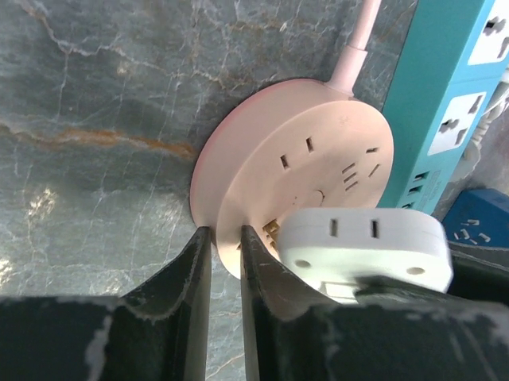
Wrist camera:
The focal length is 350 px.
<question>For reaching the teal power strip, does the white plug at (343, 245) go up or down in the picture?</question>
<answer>up</answer>
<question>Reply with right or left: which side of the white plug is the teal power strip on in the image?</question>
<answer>right</answer>
